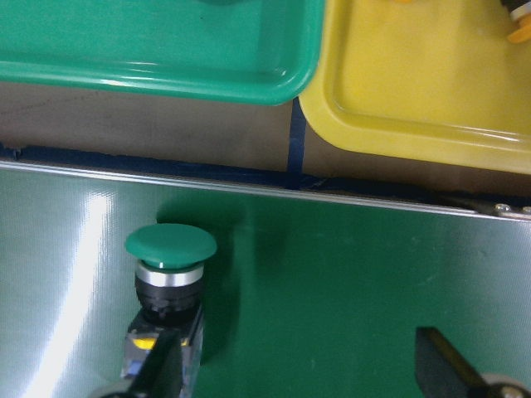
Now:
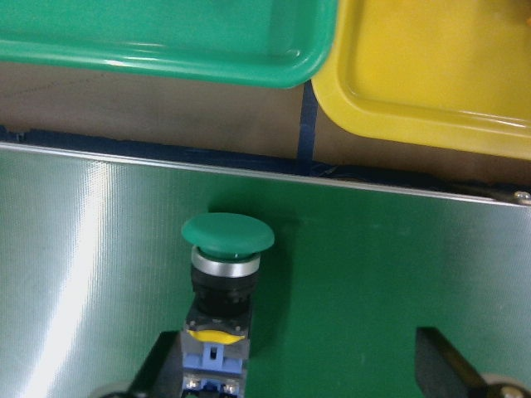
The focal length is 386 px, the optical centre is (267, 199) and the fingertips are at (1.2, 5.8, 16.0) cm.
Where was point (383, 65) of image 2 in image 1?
[369, 81]
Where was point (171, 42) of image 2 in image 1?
[164, 61]
